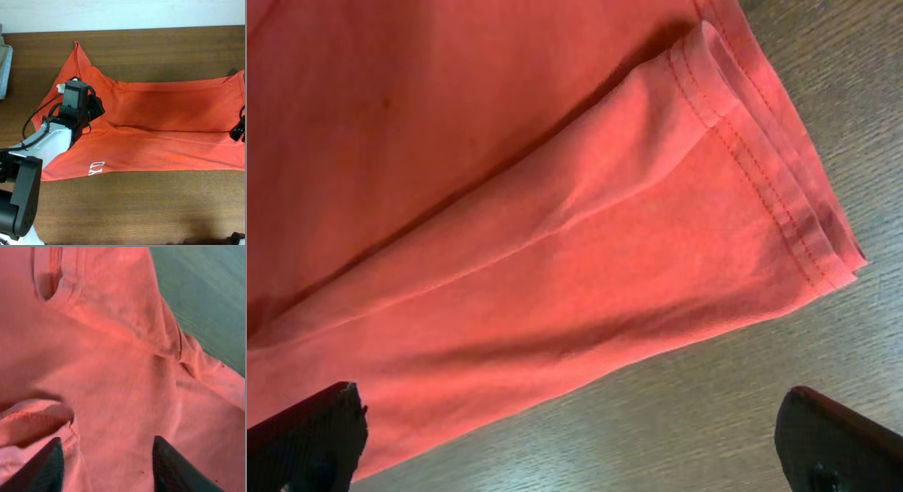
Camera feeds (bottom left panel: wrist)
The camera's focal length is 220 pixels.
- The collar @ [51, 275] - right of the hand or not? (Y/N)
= N
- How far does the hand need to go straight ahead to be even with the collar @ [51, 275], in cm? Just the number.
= 8.9
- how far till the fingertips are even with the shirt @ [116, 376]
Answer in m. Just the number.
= 0.073
